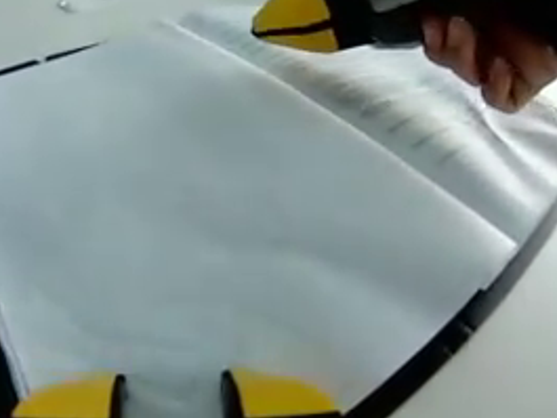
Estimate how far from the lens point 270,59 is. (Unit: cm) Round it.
28 cm
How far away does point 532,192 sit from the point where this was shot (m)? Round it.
0.20 m
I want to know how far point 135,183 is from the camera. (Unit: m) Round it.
0.19 m
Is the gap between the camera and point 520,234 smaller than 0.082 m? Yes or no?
no
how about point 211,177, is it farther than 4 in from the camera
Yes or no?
yes
